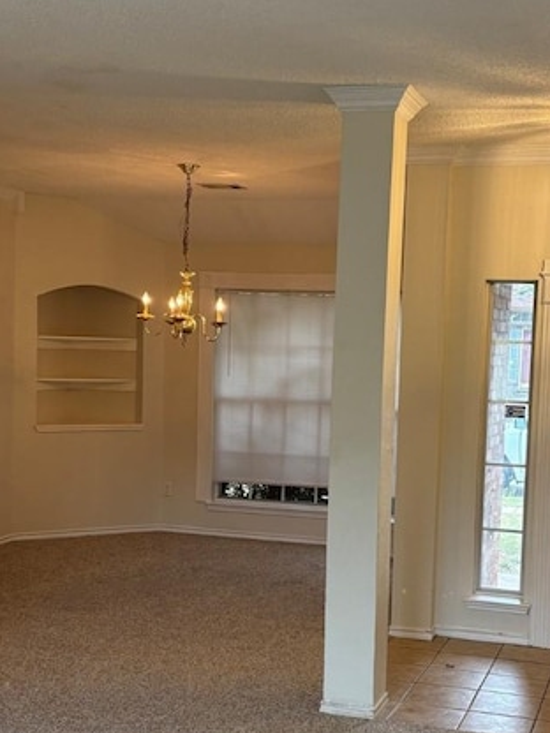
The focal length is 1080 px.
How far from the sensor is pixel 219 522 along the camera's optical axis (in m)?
8.84

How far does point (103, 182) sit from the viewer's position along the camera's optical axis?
283 inches

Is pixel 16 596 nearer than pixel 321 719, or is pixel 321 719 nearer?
pixel 321 719

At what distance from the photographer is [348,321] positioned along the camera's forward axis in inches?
174

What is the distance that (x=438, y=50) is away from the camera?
3.80 metres

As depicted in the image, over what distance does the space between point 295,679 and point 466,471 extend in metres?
1.50

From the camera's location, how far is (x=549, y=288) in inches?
220

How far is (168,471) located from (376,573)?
190 inches

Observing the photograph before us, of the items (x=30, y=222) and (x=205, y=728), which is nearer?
(x=205, y=728)

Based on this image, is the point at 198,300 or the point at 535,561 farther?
the point at 198,300

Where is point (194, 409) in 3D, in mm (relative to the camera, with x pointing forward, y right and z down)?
(8949, -662, 364)

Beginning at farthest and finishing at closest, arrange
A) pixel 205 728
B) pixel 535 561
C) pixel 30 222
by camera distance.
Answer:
pixel 30 222, pixel 535 561, pixel 205 728

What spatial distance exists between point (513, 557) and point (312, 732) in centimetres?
193

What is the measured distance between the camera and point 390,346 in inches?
175

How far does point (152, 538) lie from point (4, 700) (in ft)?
13.2

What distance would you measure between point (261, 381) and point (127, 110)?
13.4 ft

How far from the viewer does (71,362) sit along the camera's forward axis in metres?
8.92

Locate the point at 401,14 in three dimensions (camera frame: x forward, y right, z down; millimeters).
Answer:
(3410, 392, -1084)

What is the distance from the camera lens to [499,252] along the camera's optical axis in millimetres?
5693

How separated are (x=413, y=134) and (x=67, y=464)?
4295 millimetres

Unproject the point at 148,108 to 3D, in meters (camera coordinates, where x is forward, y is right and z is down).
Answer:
(4.89, -0.56, -1.14)

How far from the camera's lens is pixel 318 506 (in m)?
8.58

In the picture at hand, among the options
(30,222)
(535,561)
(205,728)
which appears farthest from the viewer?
(30,222)
